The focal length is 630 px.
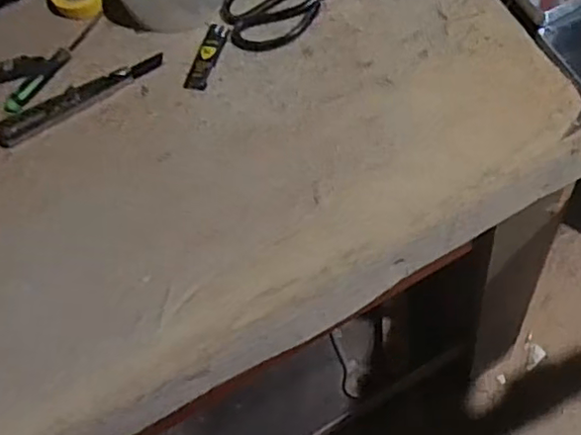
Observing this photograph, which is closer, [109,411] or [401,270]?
[109,411]

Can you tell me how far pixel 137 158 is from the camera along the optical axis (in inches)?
26.66

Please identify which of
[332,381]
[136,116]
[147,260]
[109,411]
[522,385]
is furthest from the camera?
[522,385]

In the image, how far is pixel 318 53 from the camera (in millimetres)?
701

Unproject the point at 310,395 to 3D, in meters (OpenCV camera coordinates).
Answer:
(0.039, 0.330, 1.163)

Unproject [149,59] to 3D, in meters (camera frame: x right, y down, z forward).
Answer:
(-0.145, -0.168, 0.737)

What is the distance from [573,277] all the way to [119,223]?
116.2cm

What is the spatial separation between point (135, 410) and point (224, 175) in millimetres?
232

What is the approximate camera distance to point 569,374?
54.43 inches

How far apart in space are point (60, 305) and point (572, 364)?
1.18 metres

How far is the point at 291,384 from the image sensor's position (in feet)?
3.79

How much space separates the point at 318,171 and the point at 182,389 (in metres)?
0.24

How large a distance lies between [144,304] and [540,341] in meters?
1.09

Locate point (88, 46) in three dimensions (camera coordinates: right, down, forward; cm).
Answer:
(-21.2, -18.3, 75.7)

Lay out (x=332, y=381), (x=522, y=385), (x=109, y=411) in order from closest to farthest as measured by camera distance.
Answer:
(x=109, y=411), (x=332, y=381), (x=522, y=385)

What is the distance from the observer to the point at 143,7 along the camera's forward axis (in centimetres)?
75.1

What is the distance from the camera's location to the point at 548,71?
0.63 meters

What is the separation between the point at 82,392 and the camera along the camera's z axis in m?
0.57

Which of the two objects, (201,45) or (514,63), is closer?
(514,63)

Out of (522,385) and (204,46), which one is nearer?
(204,46)

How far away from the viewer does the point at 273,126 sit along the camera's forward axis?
667mm

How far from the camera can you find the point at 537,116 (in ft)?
2.02

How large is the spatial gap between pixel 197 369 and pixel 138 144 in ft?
0.79
